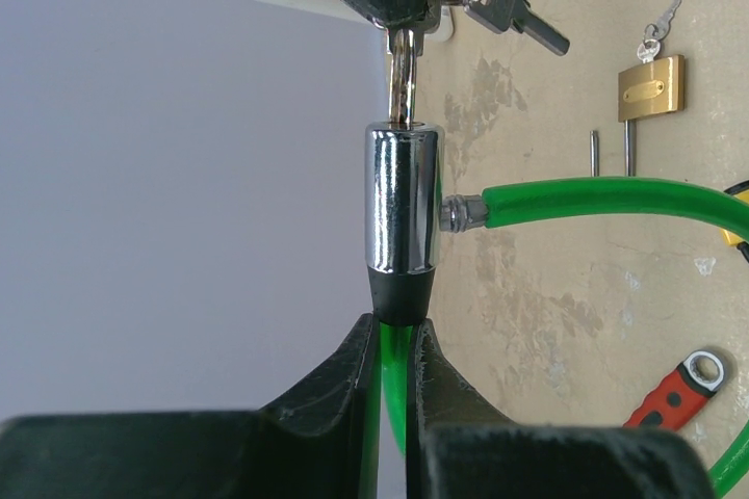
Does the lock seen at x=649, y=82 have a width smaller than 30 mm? Nope.
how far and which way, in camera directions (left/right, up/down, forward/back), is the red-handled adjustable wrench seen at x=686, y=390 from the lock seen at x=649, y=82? Right: 28 mm, down: 263 mm, back: 6 mm.
